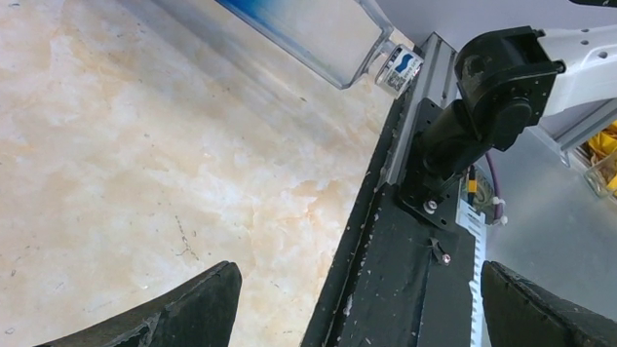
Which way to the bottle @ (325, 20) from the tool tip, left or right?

left

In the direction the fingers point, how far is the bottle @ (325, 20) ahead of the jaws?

210 millimetres

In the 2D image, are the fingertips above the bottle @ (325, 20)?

no

